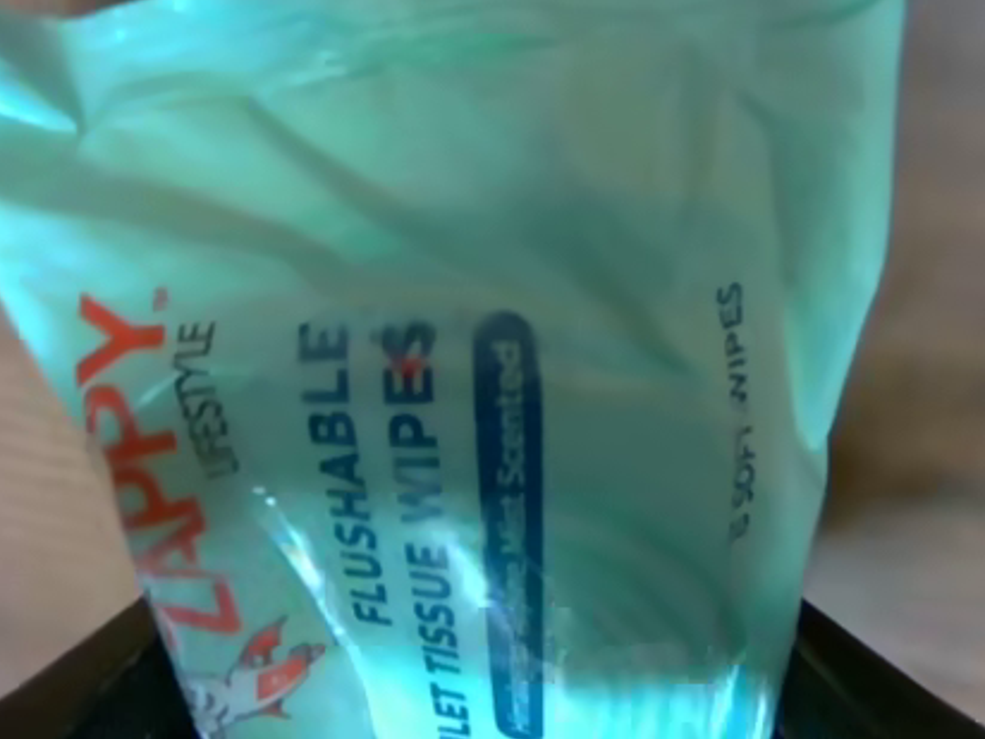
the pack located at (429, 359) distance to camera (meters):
0.063
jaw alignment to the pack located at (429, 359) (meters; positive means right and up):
(-0.003, +0.041)
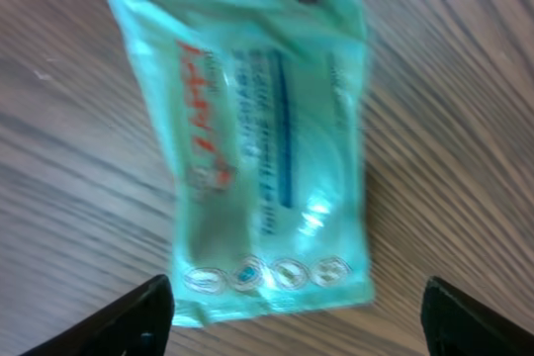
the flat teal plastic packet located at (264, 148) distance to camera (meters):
0.117
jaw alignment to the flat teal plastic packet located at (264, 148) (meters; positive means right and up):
(-0.011, +0.032)
